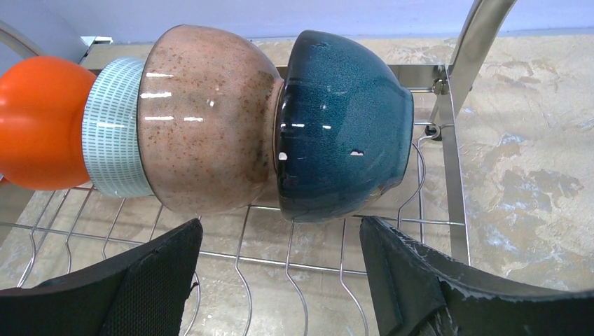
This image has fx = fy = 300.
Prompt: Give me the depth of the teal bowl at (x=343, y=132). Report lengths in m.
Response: Looks like 0.146 metres.

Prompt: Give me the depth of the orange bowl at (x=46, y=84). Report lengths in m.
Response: Looks like 0.222 metres.

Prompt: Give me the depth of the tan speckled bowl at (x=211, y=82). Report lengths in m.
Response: Looks like 0.158 metres.

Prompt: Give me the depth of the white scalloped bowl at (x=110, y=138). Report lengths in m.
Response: Looks like 0.192 metres.

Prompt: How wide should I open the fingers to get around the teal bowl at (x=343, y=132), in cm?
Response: Probably around 7.3 centimetres.

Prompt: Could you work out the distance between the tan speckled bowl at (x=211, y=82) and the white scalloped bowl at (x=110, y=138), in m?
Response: About 0.087 metres apart.

